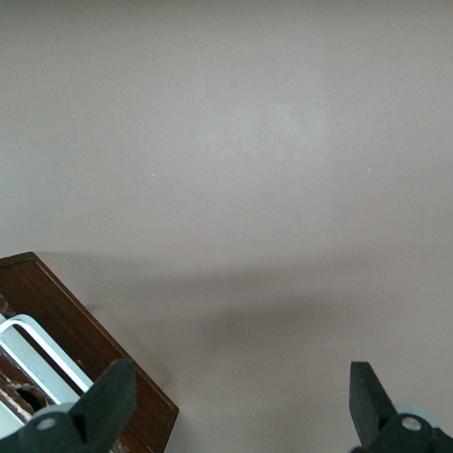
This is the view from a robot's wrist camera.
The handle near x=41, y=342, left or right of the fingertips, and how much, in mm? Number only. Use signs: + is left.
253
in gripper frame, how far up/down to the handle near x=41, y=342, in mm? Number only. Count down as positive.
121
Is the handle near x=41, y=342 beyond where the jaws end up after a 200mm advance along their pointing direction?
Yes
